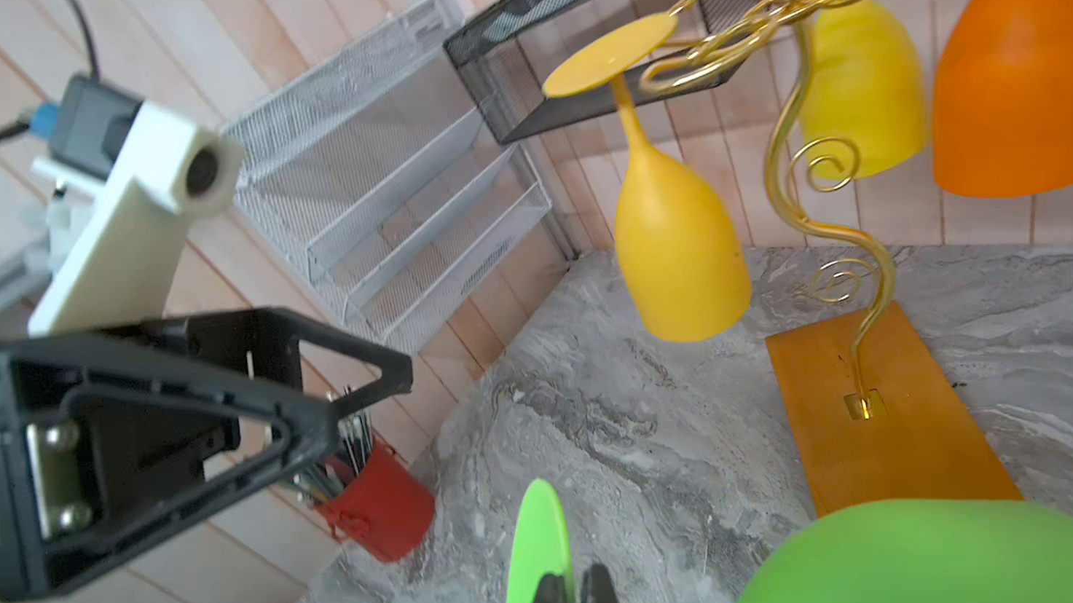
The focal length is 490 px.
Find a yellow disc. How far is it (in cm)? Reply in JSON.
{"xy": [634, 41], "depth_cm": 26.6}
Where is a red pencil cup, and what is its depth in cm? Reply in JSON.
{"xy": [382, 511], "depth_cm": 54.5}
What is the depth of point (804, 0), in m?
0.24
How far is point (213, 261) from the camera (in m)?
0.58
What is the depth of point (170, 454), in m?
0.15
